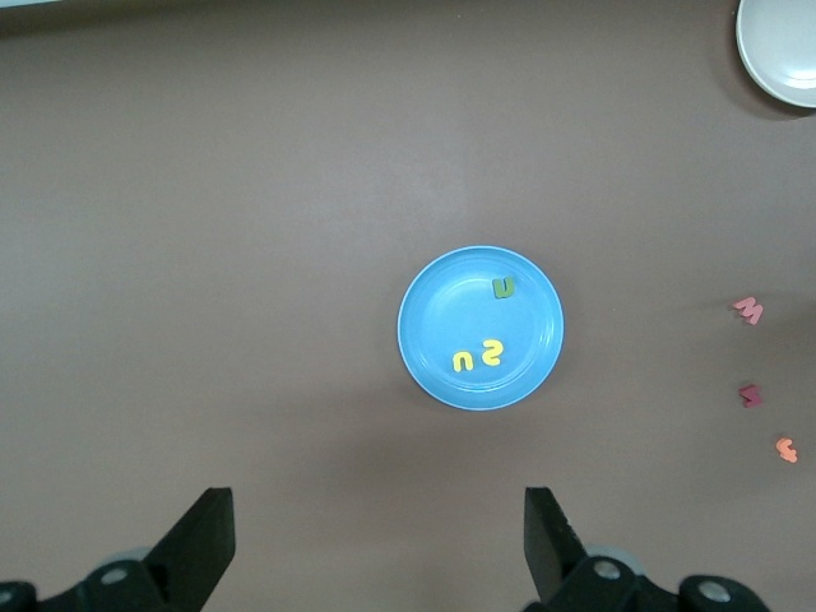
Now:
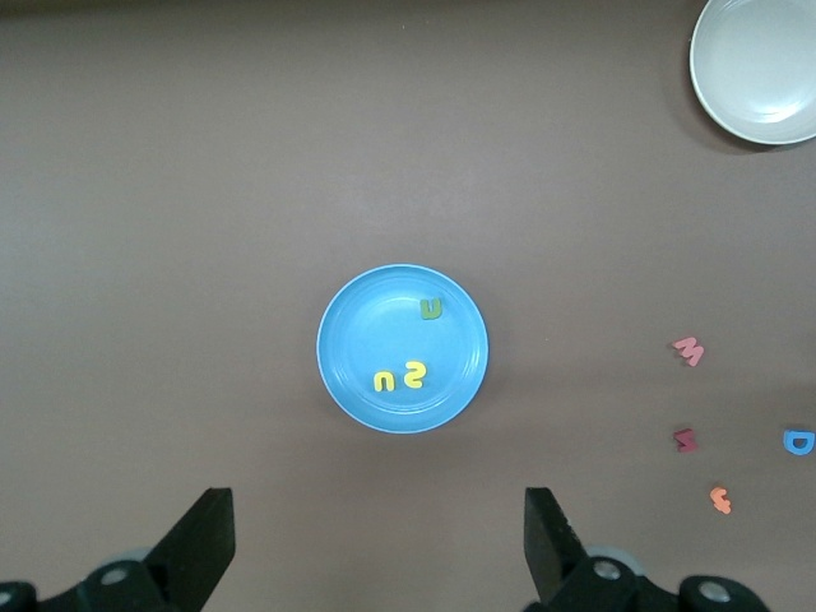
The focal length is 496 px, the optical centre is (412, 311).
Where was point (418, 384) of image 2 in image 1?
[496, 361]
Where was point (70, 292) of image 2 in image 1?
[144, 297]
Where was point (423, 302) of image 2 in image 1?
[495, 282]
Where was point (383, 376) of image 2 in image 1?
[461, 356]
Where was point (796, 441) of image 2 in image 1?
out of view
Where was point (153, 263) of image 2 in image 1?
[226, 262]
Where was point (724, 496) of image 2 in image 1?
[790, 446]
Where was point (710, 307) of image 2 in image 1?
[766, 267]
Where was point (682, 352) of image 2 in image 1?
[743, 312]
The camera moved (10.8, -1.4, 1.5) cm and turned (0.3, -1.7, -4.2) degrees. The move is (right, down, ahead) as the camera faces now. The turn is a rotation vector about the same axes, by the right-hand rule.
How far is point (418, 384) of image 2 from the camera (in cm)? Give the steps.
Match in image 1: (496, 361)
Lens distortion: small
With the camera's turn undone = (496, 361) rotated by (-0.3, 1.7, 4.2) degrees = (507, 370)
Parallax in x = 507 - 418 = 89 px
Pixels from centre = 507 - 412 = 95 px
Depth = (focal length * move right - pixels from centre * move ahead) / parallax = (496 * 10.8 - 95 * 1.5) / 89 = (5356.8 - 142.5) / 89 = 5214.3 / 89 = 58.6 cm
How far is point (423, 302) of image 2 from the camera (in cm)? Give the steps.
Match in image 1: (495, 282)
Lens distortion: small
With the camera's turn undone = (495, 282) rotated by (-0.3, 1.7, 4.2) degrees = (512, 291)
Parallax in x = 512 - 423 = 89 px
Pixels from centre = 512 - 412 = 100 px
Depth = (focal length * move right - pixels from centre * move ahead) / parallax = (496 * 10.8 - 100 * 1.5) / 89 = (5356.8 - 150) / 89 = 5206.8 / 89 = 58.5 cm
